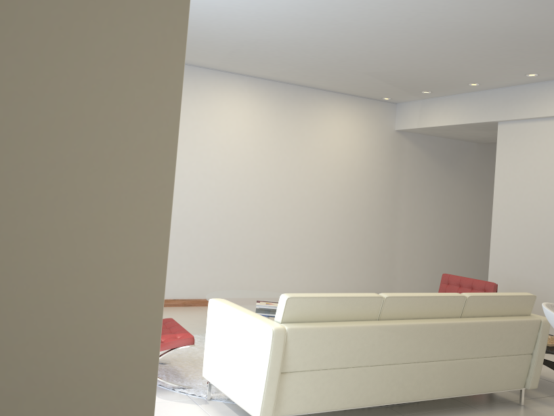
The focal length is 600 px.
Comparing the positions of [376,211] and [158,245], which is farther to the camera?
[376,211]

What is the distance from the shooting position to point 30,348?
1.53 metres

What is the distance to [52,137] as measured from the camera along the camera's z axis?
4.99 ft

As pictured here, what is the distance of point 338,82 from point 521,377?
4.66 metres

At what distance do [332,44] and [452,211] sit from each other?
502 centimetres

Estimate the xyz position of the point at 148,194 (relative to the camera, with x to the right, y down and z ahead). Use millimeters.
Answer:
(-357, -37, 1659)

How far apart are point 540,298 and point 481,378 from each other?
308 cm

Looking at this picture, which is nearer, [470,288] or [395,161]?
[470,288]

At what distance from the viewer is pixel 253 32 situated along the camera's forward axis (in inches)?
238

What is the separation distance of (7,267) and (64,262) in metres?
0.14

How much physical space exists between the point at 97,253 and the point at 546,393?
5054mm

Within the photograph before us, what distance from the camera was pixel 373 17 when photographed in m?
5.28

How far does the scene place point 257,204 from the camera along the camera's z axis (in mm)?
8433

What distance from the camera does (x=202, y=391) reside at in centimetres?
465

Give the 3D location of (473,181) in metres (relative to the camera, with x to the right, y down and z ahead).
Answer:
(3.40, -0.46, 10.53)

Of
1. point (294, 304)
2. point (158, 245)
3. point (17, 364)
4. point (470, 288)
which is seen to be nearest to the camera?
point (17, 364)

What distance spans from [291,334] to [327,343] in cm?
29

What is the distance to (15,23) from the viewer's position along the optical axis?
57.4 inches

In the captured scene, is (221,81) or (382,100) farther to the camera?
(382,100)

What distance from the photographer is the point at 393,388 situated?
14.1 ft

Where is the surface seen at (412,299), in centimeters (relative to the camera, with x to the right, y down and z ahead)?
(95, 63, 428)

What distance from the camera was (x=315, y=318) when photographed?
3.92 meters

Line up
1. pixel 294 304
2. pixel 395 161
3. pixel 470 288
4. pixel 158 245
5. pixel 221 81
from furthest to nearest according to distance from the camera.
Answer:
1. pixel 395 161
2. pixel 221 81
3. pixel 470 288
4. pixel 294 304
5. pixel 158 245
